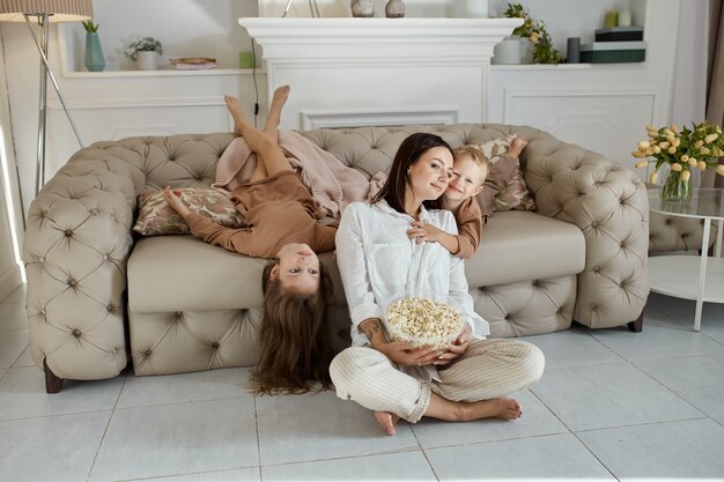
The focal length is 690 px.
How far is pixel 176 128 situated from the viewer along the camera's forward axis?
148 inches

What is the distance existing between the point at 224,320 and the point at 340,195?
2.29 feet

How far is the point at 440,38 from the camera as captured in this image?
3662mm

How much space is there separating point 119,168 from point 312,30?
143cm

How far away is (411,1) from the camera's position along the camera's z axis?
377 centimetres

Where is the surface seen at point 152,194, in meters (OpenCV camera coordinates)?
(-0.76, -0.17, 2.49)

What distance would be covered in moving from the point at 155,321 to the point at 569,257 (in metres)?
1.43

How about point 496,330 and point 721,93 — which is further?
point 721,93

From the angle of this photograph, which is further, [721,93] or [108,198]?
[721,93]

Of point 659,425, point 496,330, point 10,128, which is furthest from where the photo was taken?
point 10,128

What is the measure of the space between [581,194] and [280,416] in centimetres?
135

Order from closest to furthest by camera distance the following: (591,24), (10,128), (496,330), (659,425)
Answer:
(659,425)
(496,330)
(10,128)
(591,24)

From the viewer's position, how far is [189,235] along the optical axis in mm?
2432

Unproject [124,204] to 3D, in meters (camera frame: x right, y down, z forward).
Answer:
(-0.79, -0.12, 2.27)

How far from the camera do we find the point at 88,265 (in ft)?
6.76

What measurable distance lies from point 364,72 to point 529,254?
1.71 m

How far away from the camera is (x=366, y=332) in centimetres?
193

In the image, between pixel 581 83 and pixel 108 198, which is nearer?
pixel 108 198

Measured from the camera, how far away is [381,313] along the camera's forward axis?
1.96 metres

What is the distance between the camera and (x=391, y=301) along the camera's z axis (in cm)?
201

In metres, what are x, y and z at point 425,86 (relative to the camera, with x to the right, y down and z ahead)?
(0.35, -0.85, 3.76)

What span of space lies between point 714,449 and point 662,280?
3.53ft

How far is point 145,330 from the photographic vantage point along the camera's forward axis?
218 centimetres
